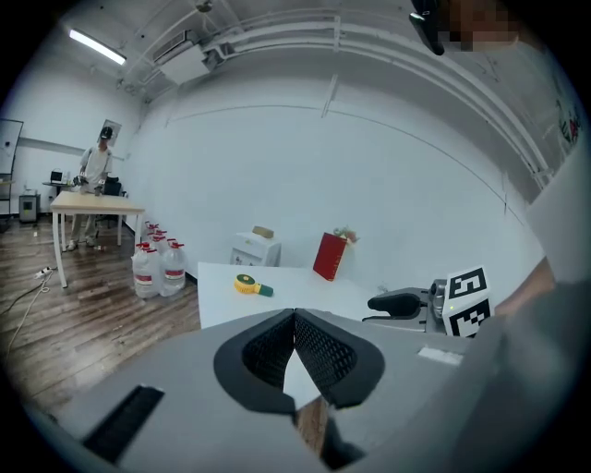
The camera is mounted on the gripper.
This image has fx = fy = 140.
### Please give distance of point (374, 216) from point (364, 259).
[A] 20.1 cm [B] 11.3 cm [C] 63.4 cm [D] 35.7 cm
[D]

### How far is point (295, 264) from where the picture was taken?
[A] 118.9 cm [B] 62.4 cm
[A]

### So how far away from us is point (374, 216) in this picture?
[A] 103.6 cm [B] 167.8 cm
[A]

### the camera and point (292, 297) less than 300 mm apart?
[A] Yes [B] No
[B]

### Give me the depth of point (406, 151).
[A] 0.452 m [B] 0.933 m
[B]

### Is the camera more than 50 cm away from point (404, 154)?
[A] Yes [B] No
[A]

